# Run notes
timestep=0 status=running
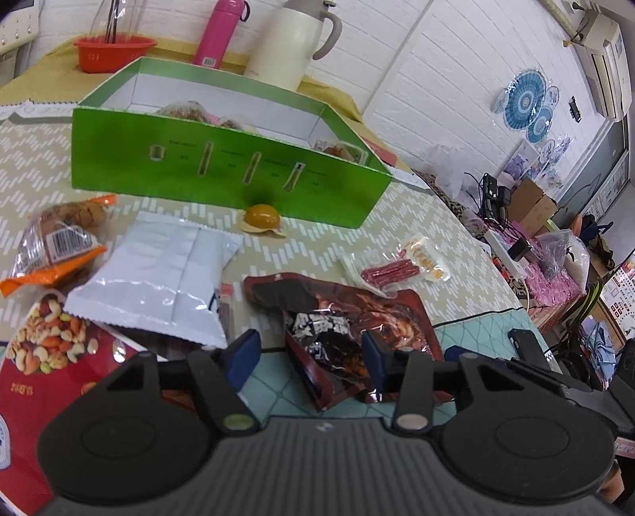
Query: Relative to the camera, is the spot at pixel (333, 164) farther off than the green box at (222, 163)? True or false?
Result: True
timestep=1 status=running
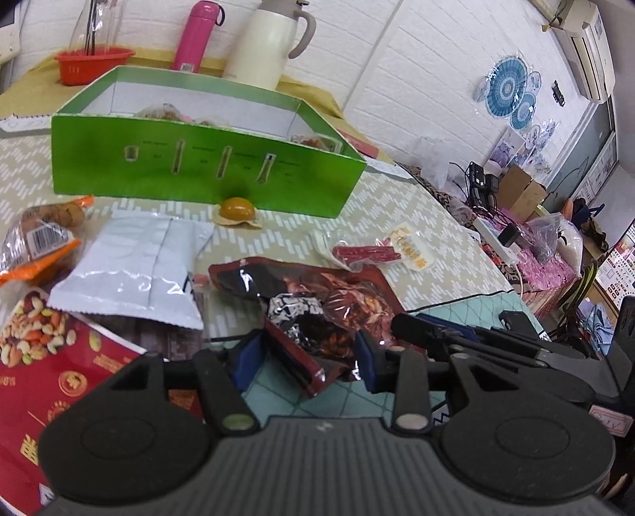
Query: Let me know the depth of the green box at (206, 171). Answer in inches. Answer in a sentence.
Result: Looking through the camera, the green box at (206, 171) is about 8.3 inches away.
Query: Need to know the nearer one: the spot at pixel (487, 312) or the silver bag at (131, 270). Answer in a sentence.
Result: Comparing the spot at pixel (487, 312) with the silver bag at (131, 270), the nearer to the camera is the silver bag at (131, 270).
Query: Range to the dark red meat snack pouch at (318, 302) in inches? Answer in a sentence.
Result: Measured from the camera, the dark red meat snack pouch at (318, 302) is 6.8 inches away.
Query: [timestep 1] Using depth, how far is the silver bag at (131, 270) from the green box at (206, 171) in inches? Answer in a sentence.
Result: The segment joining the silver bag at (131, 270) and the green box at (206, 171) has a length of 4.8 inches.
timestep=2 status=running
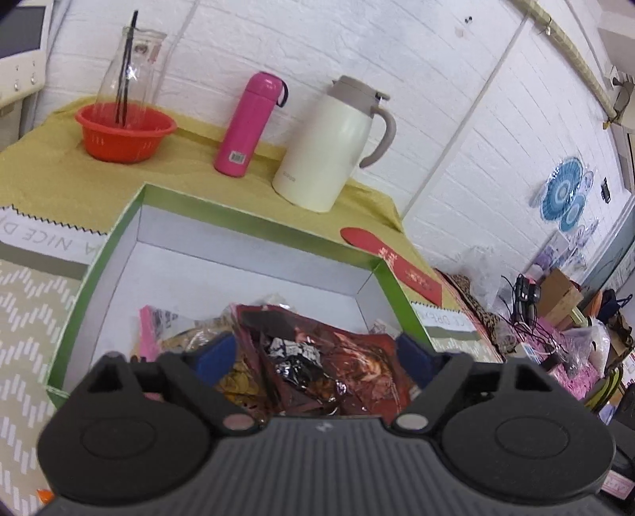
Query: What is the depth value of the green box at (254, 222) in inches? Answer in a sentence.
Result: The depth of the green box at (254, 222) is 11.2 inches.
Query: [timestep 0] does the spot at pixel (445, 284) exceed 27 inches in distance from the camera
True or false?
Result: False
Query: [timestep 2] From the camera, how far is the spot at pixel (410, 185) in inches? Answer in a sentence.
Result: The spot at pixel (410, 185) appears at a camera distance of 28.9 inches.
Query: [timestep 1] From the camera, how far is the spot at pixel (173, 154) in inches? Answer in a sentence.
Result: The distance from the camera to the spot at pixel (173, 154) is 7.4 inches.
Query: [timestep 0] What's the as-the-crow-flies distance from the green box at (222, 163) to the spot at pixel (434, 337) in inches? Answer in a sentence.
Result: A straight line from the green box at (222, 163) to the spot at pixel (434, 337) would be 8.4 inches long.
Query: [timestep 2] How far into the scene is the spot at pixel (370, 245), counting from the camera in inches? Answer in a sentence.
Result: The photo places the spot at pixel (370, 245) at a depth of 21.9 inches.
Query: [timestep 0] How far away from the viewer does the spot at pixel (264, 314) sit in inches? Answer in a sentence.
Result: The distance between the lens and the spot at pixel (264, 314) is 7.1 inches.
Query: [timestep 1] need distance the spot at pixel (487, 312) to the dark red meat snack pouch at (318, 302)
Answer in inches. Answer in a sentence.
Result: The Euclidean distance from the spot at pixel (487, 312) to the dark red meat snack pouch at (318, 302) measures 9.4 inches.
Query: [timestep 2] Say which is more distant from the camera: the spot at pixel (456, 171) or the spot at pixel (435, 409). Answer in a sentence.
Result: Of the spot at pixel (456, 171) and the spot at pixel (435, 409), the one sitting further away is the spot at pixel (456, 171).
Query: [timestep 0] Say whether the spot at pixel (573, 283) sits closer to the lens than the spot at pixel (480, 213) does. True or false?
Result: False
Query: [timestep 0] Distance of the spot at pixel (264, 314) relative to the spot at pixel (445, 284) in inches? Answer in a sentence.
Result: Going straight from the spot at pixel (445, 284) to the spot at pixel (264, 314) covers 8.7 inches.
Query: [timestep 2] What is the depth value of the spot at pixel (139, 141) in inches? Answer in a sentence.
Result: The camera is separated from the spot at pixel (139, 141) by 13.5 inches.
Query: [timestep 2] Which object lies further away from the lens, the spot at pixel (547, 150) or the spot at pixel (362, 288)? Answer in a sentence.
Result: Of the spot at pixel (547, 150) and the spot at pixel (362, 288), the one with the larger depth is the spot at pixel (547, 150).
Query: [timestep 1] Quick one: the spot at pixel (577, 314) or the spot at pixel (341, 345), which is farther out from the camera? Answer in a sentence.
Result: As for the spot at pixel (341, 345) and the spot at pixel (577, 314), the farther away is the spot at pixel (577, 314).
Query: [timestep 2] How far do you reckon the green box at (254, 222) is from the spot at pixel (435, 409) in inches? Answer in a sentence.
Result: In the real scene, the green box at (254, 222) and the spot at pixel (435, 409) are separated by 10.0 inches, point to point.
